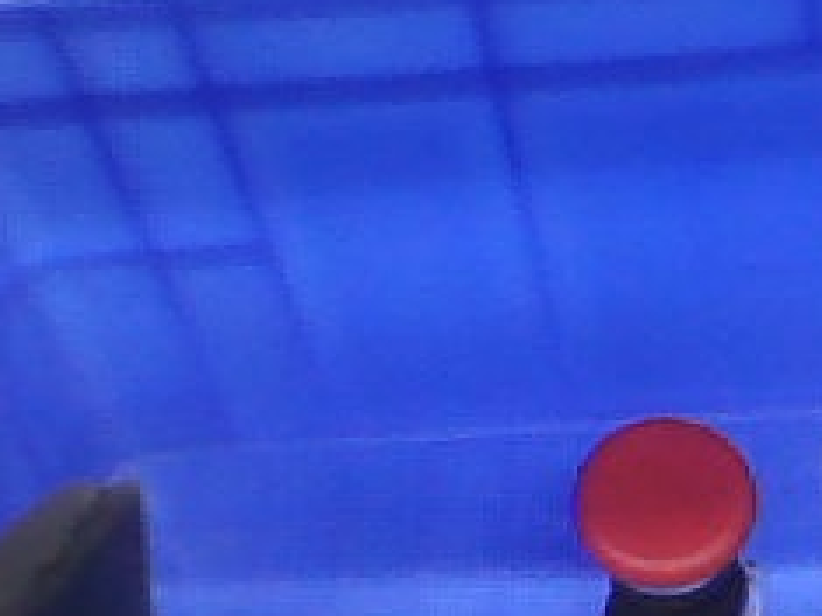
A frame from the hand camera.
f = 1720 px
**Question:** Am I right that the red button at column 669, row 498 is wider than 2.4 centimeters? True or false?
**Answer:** True

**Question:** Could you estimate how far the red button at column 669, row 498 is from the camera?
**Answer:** Around 36.0 centimeters

